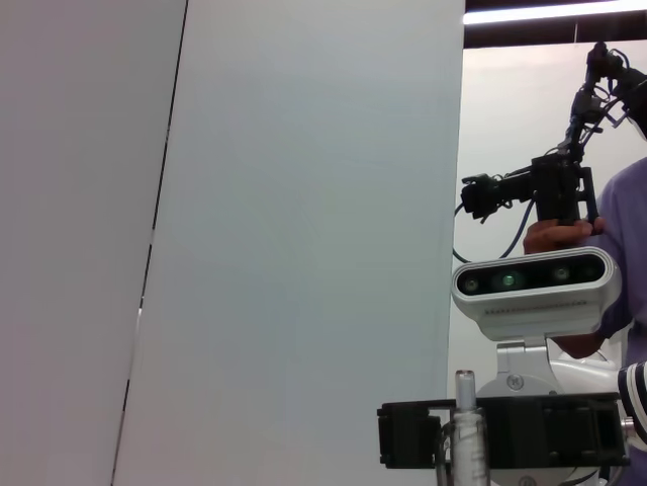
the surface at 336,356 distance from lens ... 76.3 cm
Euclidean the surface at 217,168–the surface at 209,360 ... 25.8 cm
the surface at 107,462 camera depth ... 76.7 cm
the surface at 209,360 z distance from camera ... 78.9 cm
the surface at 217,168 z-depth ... 83.9 cm
